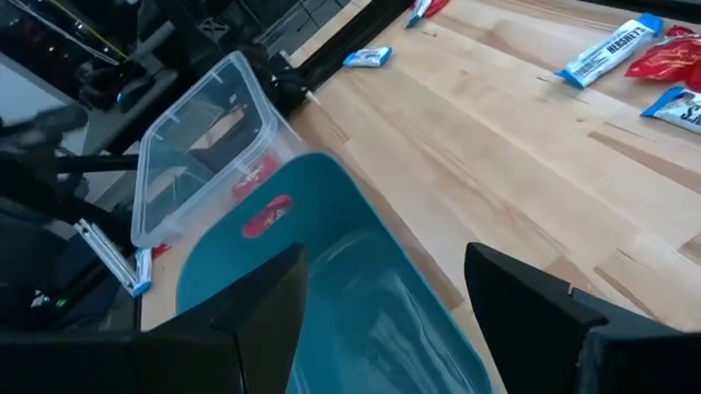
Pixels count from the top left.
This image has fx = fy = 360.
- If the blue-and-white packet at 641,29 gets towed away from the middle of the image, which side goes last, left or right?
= left
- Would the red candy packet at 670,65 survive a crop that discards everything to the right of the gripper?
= no
